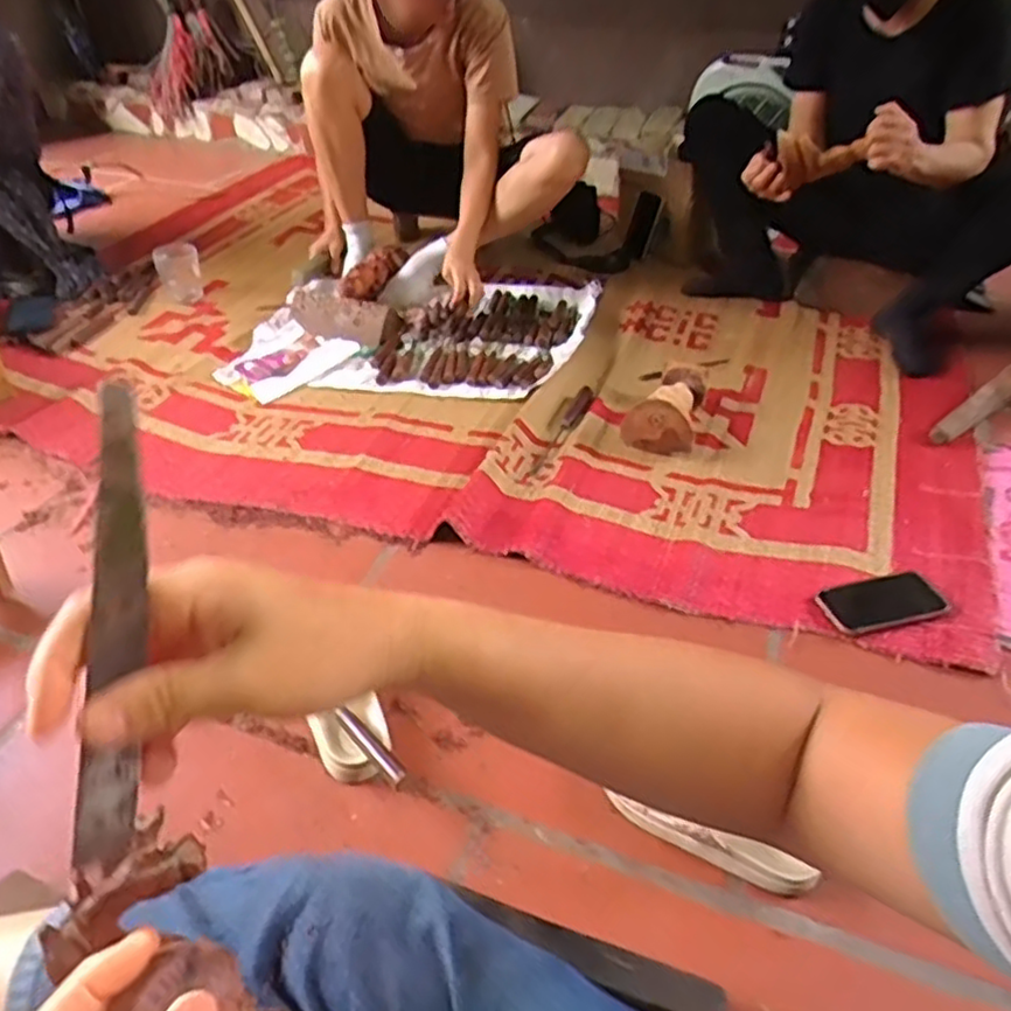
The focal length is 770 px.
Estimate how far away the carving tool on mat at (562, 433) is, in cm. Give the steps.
Opposite edges: (592, 387), (530, 473)
Physical size across the line of sight ~ 17.9 cm
Size in the image = sqrt((592 - 530)**2 + (473 - 387)**2) = 106 px
Distance from the camera = focal length * physical size / size in the image = 770 * 17.9 / 106 = 130.0 cm
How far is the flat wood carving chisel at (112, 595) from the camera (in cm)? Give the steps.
Opposite edges: (130, 388), (102, 874)
Physical size across the line of sight ~ 16.7 cm
Size in the image = sqrt((130 - 102)**2 + (874 - 388)**2) = 487 px
Distance from the camera = focal length * physical size / size in the image = 770 * 16.7 / 487 = 26.4 cm
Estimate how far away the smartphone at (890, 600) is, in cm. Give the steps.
Opposite edges: (825, 616), (939, 592)
Physical size across the line of sight ~ 14.8 cm
Size in the image = sqrt((939 - 825)**2 + (616 - 592)**2) = 116 px
Distance from the camera = focal length * physical size / size in the image = 770 * 14.8 / 116 = 98.2 cm
